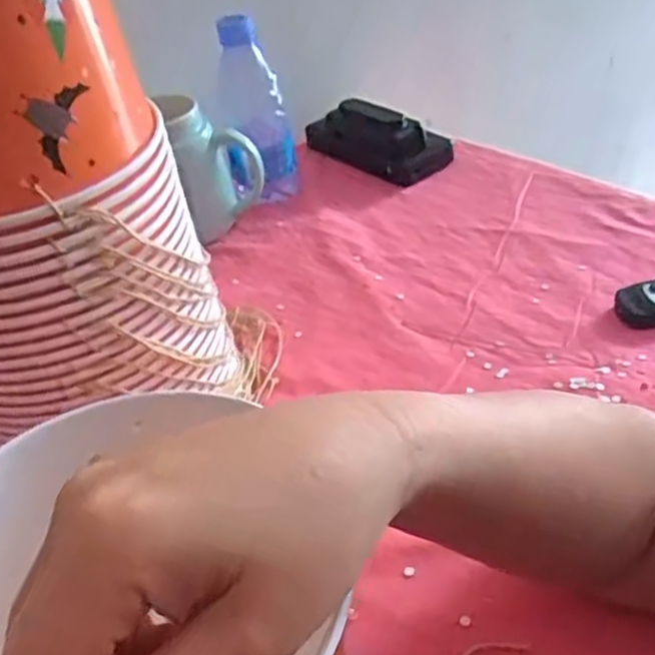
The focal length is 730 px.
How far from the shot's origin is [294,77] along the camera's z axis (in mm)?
930

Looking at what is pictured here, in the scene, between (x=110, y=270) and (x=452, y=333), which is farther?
(x=452, y=333)

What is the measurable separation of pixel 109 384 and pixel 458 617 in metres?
0.212

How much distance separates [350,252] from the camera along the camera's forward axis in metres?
0.619

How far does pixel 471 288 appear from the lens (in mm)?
568

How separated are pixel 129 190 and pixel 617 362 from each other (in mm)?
323

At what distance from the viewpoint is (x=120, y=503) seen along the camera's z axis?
0.543 ft

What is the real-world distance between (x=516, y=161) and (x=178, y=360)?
0.452m

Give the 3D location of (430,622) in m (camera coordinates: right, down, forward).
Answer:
(0.051, 0.146, 0.357)

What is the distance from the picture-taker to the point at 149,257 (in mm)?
369

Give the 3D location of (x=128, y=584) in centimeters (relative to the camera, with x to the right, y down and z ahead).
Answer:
(-4.3, 5.6, 16.0)

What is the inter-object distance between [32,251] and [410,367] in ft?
0.870

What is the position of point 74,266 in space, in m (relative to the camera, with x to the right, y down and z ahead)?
(-0.115, -0.027, 0.341)

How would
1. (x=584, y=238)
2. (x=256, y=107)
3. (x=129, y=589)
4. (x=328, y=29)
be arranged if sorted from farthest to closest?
1. (x=328, y=29)
2. (x=256, y=107)
3. (x=584, y=238)
4. (x=129, y=589)

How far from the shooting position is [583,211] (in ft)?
2.106

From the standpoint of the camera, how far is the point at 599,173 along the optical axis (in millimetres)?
2045

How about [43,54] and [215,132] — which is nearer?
[43,54]

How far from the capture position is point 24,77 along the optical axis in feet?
0.986

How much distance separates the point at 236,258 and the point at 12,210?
12.57 inches

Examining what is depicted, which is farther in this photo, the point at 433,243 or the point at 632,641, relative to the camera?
the point at 433,243

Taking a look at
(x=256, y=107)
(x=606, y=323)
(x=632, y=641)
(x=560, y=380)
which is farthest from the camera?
(x=256, y=107)

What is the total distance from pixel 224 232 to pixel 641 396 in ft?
1.270

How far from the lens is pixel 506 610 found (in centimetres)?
35.4
